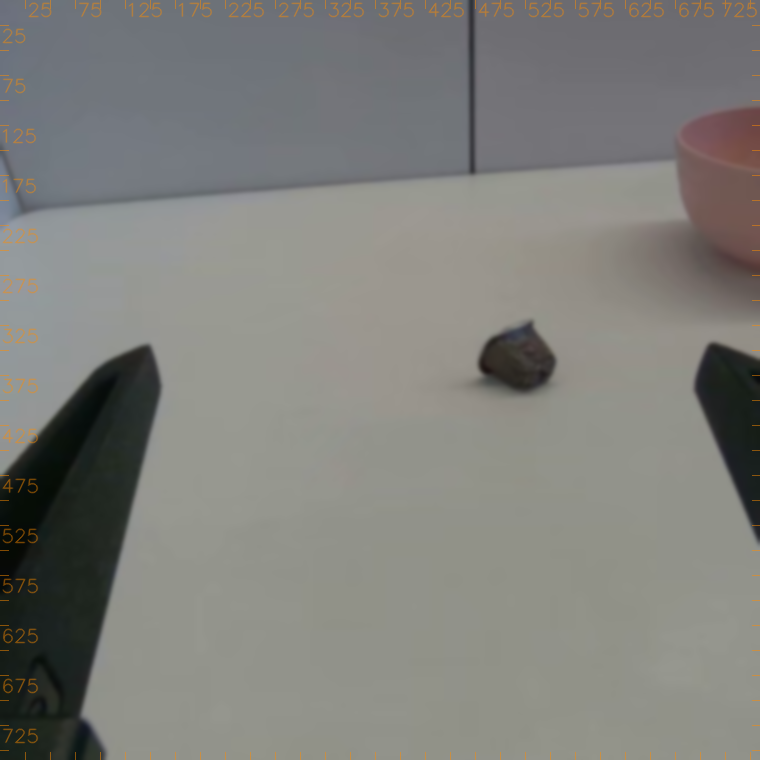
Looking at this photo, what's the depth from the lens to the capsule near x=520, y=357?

Looks like 34.5 centimetres.

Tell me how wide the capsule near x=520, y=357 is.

Around 3.0 centimetres across.

